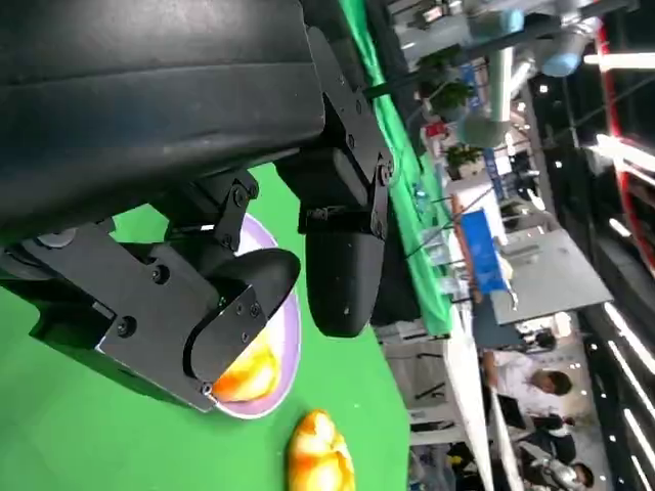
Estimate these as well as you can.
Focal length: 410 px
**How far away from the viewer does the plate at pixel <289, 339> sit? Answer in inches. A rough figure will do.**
roughly 18 inches

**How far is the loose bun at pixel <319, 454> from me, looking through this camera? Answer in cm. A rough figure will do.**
roughly 42 centimeters

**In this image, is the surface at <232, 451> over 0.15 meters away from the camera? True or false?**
true

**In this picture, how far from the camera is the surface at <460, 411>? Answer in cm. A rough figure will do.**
roughly 122 centimeters

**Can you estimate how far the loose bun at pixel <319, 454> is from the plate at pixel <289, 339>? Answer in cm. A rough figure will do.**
roughly 13 centimeters

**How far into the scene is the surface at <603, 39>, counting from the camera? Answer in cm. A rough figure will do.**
roughly 377 centimeters

